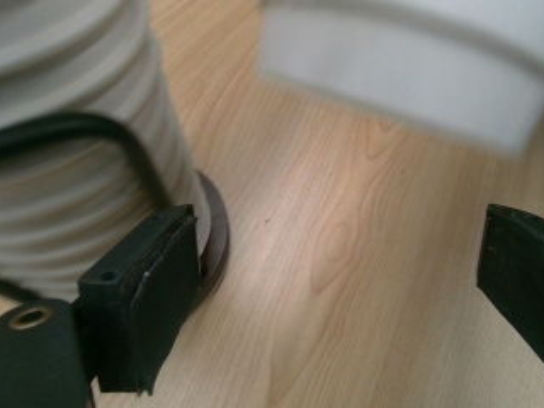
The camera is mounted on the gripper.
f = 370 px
Prompt: Depth reading at the point at x=298, y=386, in inches? Return JSON.
Response: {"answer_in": 6.6}

Prompt: What is the distance between the point at x=322, y=332 and the point at x=201, y=170, measured point to point, in inches? Return JSON.
Response: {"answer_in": 4.8}

Prompt: What distance separates the point at x=101, y=198 from the camera, in inches? Return JSON.
Response: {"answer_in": 4.4}

